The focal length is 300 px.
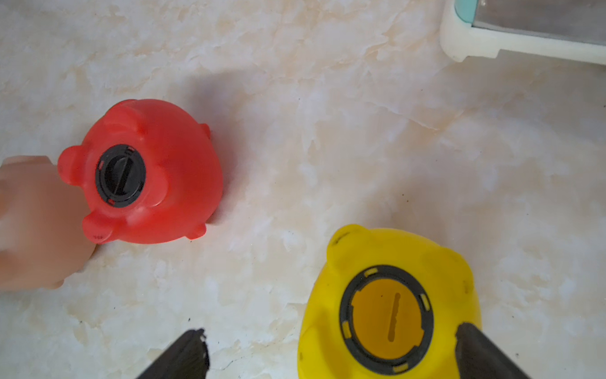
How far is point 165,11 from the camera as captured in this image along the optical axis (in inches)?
15.93

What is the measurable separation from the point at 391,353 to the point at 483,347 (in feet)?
0.230

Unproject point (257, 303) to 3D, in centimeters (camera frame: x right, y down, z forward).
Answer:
(-3.9, 9.4, 27.8)

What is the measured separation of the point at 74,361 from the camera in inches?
13.46

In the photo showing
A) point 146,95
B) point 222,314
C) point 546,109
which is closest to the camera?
point 546,109

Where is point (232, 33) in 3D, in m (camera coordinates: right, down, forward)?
(-0.081, -0.172, 0.353)

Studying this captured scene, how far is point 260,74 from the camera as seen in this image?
1.073 feet

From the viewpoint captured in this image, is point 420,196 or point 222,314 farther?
point 222,314

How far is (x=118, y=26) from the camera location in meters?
0.434

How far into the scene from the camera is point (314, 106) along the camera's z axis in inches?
11.61

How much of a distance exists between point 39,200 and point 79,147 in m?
0.092

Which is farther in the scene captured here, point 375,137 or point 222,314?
point 222,314

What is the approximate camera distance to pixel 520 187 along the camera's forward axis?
0.703 ft

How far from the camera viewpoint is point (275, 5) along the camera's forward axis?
1.108 feet

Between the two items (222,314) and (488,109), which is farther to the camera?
(222,314)

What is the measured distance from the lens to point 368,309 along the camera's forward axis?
0.158m

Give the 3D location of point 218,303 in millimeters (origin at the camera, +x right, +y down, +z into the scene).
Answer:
(-77, 97, 292)

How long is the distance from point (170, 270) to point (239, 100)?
17.8 centimetres

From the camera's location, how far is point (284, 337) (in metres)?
0.263

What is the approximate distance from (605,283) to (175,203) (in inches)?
11.94

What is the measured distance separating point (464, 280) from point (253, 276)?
0.629 feet

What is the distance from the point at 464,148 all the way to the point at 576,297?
0.398ft

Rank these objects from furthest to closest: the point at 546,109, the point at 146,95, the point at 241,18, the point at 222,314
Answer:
the point at 146,95
the point at 241,18
the point at 222,314
the point at 546,109
